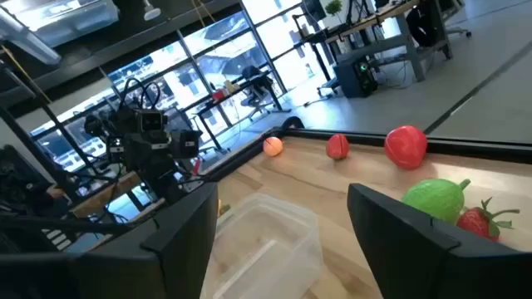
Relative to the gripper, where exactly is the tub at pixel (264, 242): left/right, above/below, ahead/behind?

Left 1.1 centimeters / down 22.8 centimeters / forward 24.8 centimeters.

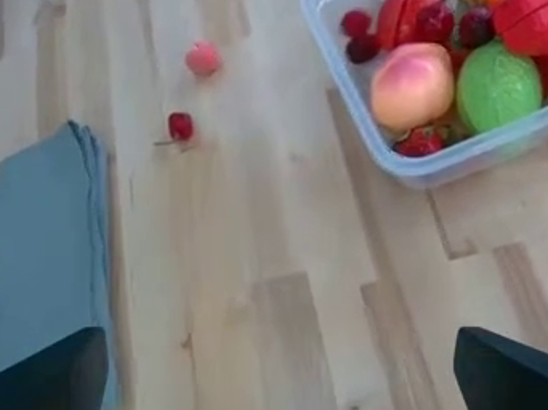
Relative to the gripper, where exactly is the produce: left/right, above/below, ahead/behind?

Right 13.2 centimeters / up 4.6 centimeters / forward 21.8 centimeters.

